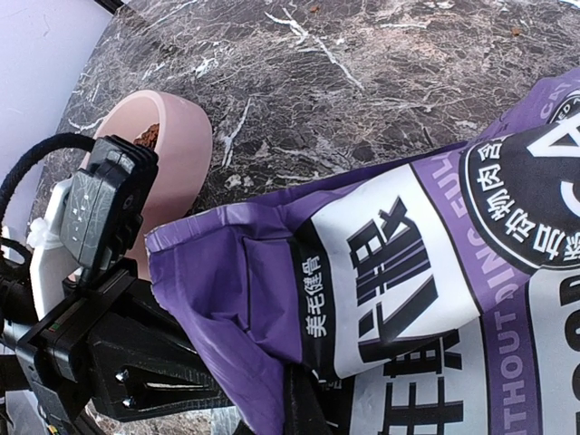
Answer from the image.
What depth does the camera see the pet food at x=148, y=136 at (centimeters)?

roughly 30.7 cm

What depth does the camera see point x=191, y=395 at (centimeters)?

roughly 13.7 cm

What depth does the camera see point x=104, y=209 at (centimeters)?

roughly 10.1 cm

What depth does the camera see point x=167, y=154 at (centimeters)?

roughly 24.5 cm

